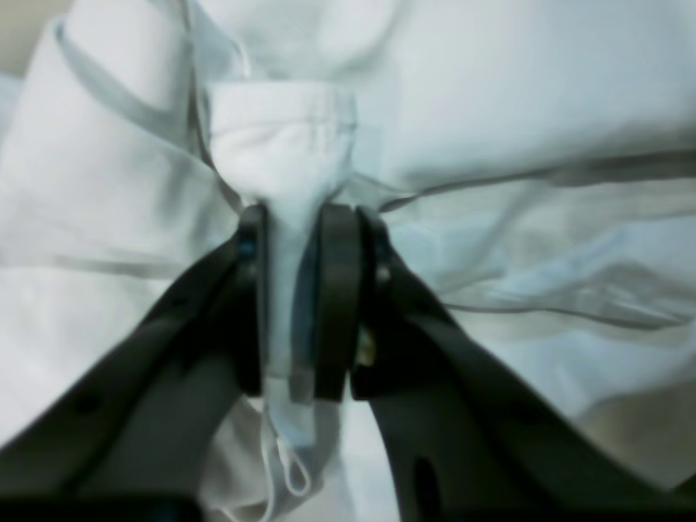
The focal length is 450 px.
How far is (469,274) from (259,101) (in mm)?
95

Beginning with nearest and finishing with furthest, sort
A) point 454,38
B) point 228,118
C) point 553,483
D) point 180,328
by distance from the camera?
point 553,483
point 180,328
point 228,118
point 454,38

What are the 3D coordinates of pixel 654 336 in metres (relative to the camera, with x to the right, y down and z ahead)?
(0.115, 0.029, 0.177)

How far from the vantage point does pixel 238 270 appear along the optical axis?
94mm

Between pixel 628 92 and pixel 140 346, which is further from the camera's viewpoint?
pixel 628 92

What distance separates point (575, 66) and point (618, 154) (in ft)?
0.118

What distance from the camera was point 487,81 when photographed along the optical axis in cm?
15.3

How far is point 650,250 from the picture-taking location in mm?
167

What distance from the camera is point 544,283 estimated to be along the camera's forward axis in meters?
0.168

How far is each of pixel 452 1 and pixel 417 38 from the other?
0.018 m

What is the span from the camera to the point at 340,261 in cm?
9.4

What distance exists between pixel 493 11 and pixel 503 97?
31 mm

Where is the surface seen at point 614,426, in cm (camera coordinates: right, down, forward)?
(10.6, 6.6, 18.5)

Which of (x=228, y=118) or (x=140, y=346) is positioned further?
(x=228, y=118)

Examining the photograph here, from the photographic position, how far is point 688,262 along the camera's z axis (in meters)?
0.168

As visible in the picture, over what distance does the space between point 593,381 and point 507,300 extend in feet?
0.150

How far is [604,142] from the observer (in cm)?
16.1

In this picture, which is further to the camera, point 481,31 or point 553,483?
point 481,31

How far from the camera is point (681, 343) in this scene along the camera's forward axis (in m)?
0.176

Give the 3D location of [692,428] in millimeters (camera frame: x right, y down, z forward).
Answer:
(139, 68, 190)

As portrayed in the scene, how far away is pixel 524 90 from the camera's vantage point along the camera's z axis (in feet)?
0.503

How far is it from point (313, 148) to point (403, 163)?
1.88 inches

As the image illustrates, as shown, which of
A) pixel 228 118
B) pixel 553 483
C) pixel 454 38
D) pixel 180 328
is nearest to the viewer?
pixel 553 483
